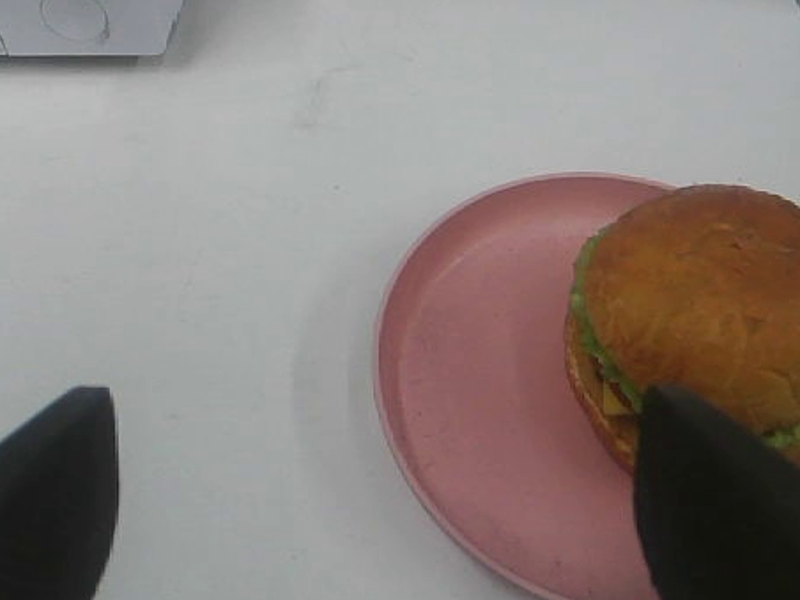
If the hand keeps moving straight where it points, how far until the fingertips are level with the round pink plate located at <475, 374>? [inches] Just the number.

9.2

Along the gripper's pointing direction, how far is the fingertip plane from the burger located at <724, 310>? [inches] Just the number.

6.4

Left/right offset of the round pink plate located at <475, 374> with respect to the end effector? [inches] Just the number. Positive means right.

+1.8

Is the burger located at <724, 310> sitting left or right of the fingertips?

right

